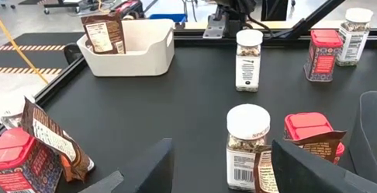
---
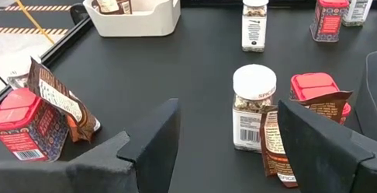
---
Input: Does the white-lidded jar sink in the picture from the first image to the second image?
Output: no
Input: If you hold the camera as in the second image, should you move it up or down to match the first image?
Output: up
